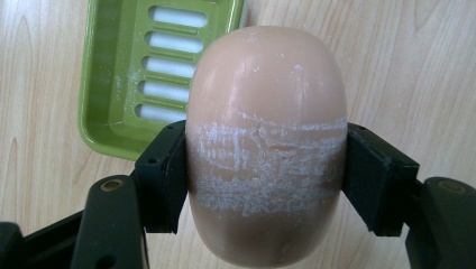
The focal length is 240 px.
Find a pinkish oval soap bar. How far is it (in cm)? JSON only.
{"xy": [266, 129], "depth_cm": 6.5}
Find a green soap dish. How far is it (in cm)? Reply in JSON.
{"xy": [149, 36], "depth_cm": 16.7}
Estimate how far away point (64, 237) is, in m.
0.061
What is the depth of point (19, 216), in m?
0.208
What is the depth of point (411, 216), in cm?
6.4
